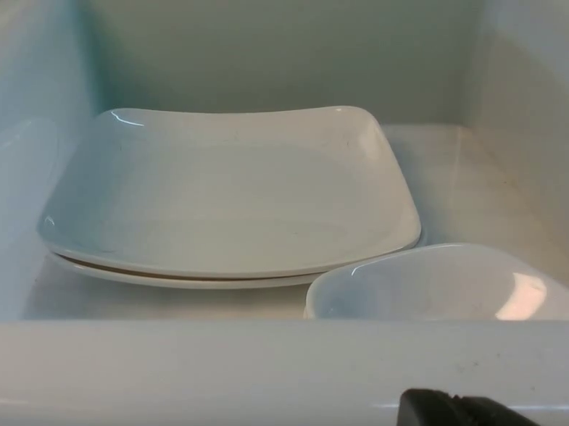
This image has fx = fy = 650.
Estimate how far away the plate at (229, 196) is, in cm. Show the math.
True size: about 24.1 cm
Edges: (51, 195), (409, 191)
Size in pixels = sqrt((409 - 51)^2 + (195 - 191)^2) = 358 px
Depth = focal length * true size / size in pixels = 650 * 24.1 / 358 = 43.8 cm
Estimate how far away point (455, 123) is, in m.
0.58
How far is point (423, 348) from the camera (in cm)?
13.1
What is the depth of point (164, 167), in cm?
50.6
